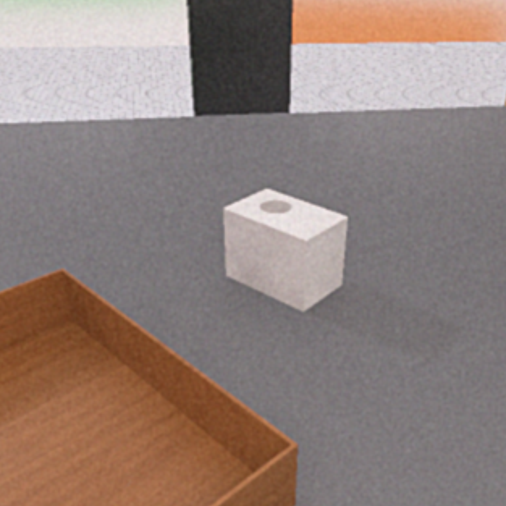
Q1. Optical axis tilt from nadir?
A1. Approx. 61°

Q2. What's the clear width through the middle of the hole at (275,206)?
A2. Approx. 2.3 cm

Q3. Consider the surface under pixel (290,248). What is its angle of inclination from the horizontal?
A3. Approx. 90°

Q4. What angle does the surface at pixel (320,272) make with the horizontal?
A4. Approx. 90°

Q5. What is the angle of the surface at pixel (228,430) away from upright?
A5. Approx. 0°

